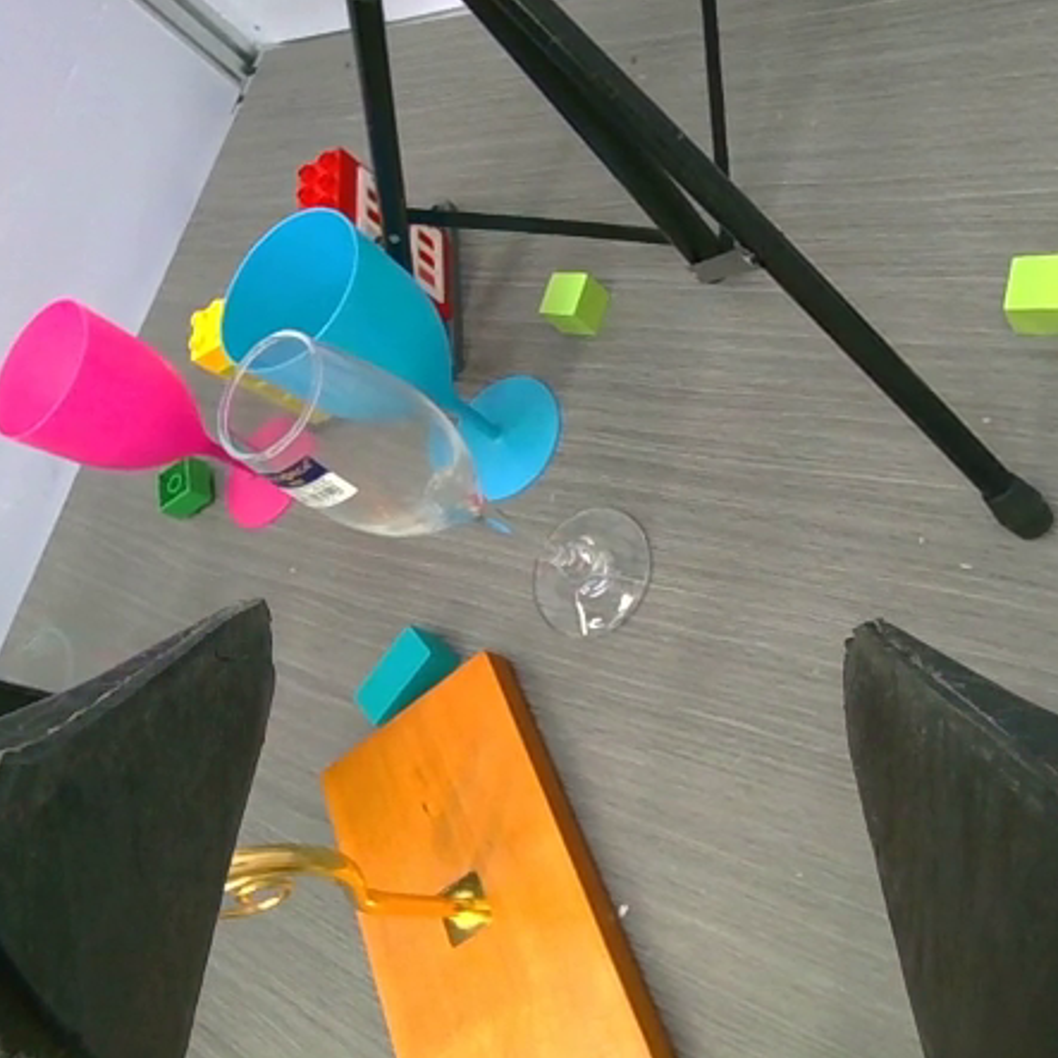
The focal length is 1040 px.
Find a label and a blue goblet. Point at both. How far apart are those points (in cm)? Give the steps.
Label: pixel (306, 478), depth ≈ 35.3 cm
Blue goblet: pixel (376, 309), depth ≈ 44.4 cm
Difference across the image ≈ 7.7 cm
Depth difference = 44.4 - 35.3 = 9.1 cm
Straight-line distance = sqrt(difference across the image^2 + depth difference^2) = sqrt(7.7^2 + 9.1^2) = 11.9 cm
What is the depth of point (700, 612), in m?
0.477
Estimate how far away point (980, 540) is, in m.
0.419
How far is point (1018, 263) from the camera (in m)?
0.422
